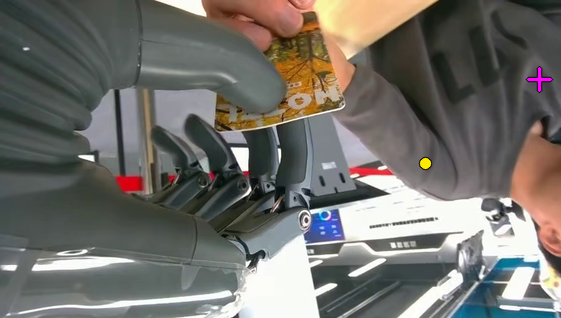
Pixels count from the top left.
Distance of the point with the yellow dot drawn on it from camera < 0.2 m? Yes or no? no
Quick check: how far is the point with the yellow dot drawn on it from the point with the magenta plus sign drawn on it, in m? 0.168 m
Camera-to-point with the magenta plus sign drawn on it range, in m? 0.355 m
